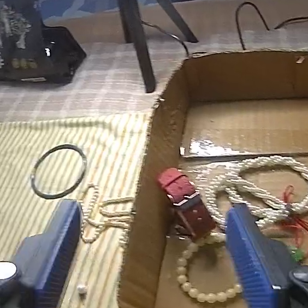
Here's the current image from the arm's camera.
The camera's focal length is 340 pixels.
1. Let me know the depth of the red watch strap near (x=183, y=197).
about 9.8 inches
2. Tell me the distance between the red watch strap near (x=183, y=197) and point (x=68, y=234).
about 6.1 inches
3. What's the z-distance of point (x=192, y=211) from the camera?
about 9.8 inches
